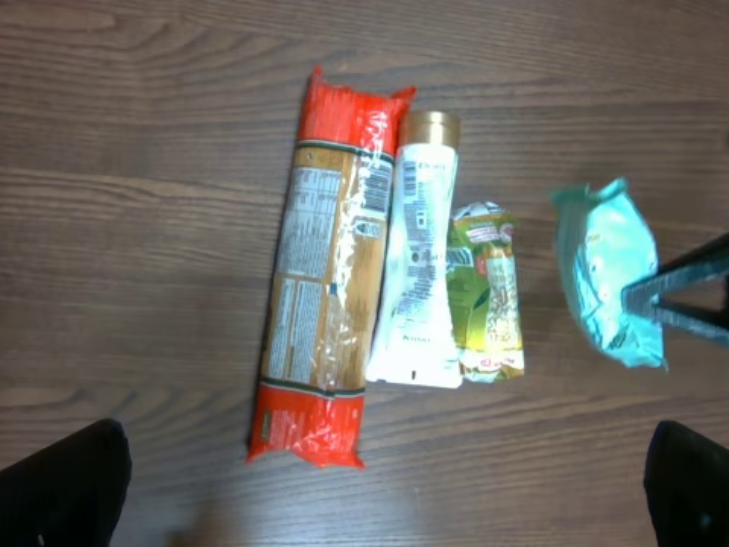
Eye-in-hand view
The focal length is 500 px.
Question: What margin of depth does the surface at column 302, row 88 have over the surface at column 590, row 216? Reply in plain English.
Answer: Compared with the surface at column 590, row 216, the surface at column 302, row 88 is farther from the lens by 12.2 cm.

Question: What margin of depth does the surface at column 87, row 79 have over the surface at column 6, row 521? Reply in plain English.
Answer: Compared with the surface at column 6, row 521, the surface at column 87, row 79 is farther from the lens by 30.7 cm.

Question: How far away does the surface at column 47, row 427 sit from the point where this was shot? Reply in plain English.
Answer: The depth of the surface at column 47, row 427 is 37.3 cm.

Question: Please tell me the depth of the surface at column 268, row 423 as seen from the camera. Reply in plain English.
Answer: From the viewpoint of this photo, the surface at column 268, row 423 is 36.5 cm away.

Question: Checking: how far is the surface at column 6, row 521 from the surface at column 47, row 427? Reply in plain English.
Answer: As the crow flies, the surface at column 6, row 521 to the surface at column 47, row 427 is 36.7 cm.

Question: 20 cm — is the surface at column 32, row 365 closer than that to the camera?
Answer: no

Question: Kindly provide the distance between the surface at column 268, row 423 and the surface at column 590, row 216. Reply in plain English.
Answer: The distance from the surface at column 268, row 423 to the surface at column 590, row 216 is 26.1 cm.

